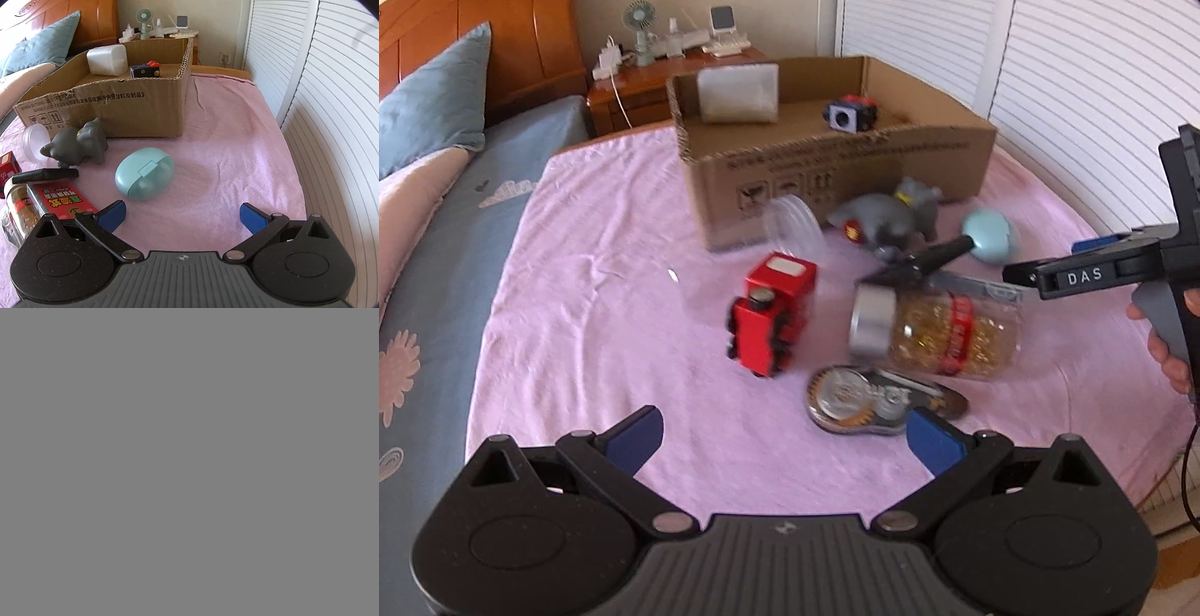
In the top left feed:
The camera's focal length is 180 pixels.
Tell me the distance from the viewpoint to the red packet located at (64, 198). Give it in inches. 5 in, roughly.
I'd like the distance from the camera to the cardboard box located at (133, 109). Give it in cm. Close to 17 cm.
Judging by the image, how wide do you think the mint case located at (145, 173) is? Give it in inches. About 2 in.
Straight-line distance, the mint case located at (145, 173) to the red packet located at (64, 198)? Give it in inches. That's roughly 3 in.
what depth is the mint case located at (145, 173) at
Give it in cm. Roughly 15 cm.
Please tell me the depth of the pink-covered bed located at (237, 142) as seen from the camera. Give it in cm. It's about 20 cm away.
